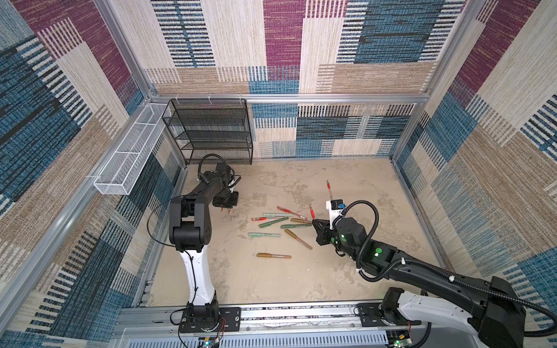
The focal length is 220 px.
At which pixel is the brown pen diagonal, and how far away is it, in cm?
(296, 237), 92.8 cm
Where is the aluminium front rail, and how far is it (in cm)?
(131, 328), 73.9 cm
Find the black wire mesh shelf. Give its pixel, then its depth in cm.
(206, 131), 111.1 cm
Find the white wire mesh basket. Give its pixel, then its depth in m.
(119, 173), 0.720 m
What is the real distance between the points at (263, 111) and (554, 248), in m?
1.029
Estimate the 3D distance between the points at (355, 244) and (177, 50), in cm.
90.3
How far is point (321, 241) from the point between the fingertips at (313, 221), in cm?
11.0
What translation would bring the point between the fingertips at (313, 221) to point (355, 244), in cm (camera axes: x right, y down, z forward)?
8.2, 2.7, -19.9
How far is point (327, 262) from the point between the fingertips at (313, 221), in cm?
21.8
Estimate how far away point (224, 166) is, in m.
0.863
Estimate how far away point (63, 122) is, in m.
0.578
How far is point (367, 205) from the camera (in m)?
0.643
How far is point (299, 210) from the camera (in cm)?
102.5
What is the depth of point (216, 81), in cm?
91.0
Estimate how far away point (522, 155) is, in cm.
59.6
